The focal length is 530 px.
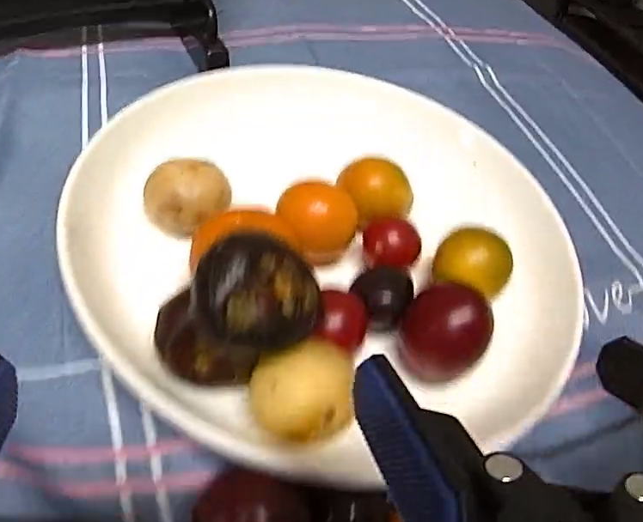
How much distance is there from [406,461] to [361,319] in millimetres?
116

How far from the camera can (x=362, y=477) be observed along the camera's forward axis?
16.1 cm

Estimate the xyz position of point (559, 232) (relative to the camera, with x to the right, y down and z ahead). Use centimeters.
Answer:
(13.1, -1.3, 26.7)

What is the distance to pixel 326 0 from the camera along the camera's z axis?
454 mm

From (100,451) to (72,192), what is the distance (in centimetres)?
11.4

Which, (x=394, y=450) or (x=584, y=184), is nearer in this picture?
(x=394, y=450)

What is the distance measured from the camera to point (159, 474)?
0.177 meters

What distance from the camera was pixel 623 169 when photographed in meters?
0.370

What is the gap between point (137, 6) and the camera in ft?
1.138

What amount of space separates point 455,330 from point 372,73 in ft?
0.805

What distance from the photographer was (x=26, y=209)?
0.236 m

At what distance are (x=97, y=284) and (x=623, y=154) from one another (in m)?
0.403

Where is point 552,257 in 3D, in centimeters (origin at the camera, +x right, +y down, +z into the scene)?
(12.4, 0.1, 26.3)

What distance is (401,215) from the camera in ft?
0.835

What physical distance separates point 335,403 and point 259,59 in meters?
0.283

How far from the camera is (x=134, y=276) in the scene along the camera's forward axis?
222mm

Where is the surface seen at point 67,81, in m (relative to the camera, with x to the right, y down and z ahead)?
(-0.175, -0.127, 0.324)

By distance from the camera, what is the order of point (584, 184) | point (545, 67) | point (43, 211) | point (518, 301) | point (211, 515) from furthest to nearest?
point (545, 67), point (584, 184), point (518, 301), point (43, 211), point (211, 515)

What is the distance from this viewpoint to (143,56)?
36.5cm

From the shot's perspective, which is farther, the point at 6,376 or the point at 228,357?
the point at 228,357

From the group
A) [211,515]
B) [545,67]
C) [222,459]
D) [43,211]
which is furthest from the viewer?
[545,67]

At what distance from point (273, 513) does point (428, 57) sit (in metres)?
0.370

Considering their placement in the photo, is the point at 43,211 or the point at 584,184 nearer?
the point at 43,211
